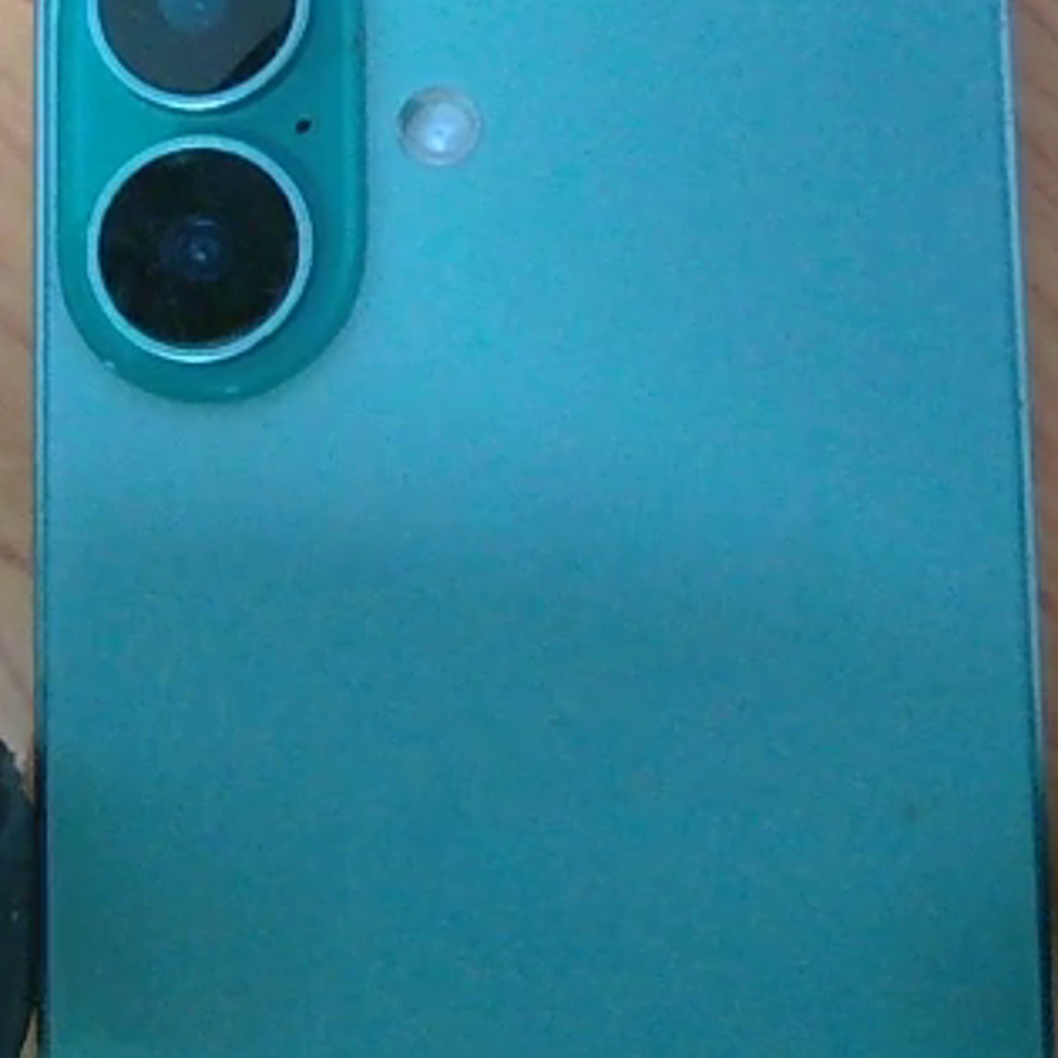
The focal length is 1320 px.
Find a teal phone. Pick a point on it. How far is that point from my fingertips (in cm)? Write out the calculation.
Where the fingertips would meet: at (590, 810), depth: about 9.6 cm
Teal phone: at (539, 535), depth: about 9.1 cm
Ahead = object depth - fingertip depth = 9.1 - 9.6 = -0.5 cm
Right of the fingertips: about -0.4 cm
Down from the fingertips: about -2.1 cm
Straight-line distance = sqrt(ahead^2 + right^2 + down^2) = sqrt((-0.5)^2 + (-0.4)^2 + (-2.1)^2) = 2.2 cm
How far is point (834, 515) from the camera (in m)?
0.091
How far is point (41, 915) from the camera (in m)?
0.093
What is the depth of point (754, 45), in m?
0.094
